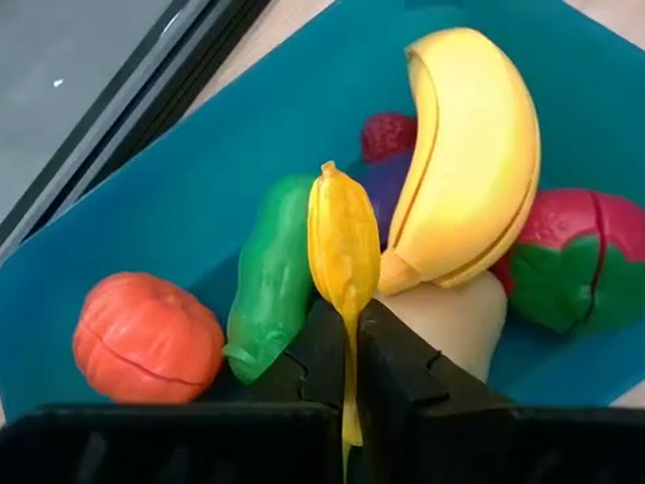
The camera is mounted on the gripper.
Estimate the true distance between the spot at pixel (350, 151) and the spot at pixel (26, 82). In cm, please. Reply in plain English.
The 3D distance between the spot at pixel (350, 151) and the spot at pixel (26, 82) comes to 205.0 centimetres.
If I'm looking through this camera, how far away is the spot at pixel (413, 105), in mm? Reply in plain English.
The spot at pixel (413, 105) appears at a camera distance of 176 millimetres.
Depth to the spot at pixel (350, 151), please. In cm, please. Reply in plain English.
The camera sees the spot at pixel (350, 151) at a depth of 18.2 centimetres.
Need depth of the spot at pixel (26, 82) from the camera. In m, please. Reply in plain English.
The spot at pixel (26, 82) is at a depth of 1.716 metres.
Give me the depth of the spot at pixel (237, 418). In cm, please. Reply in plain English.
The spot at pixel (237, 418) sits 3.4 centimetres from the camera.
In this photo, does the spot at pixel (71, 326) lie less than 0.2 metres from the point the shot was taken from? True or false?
True.
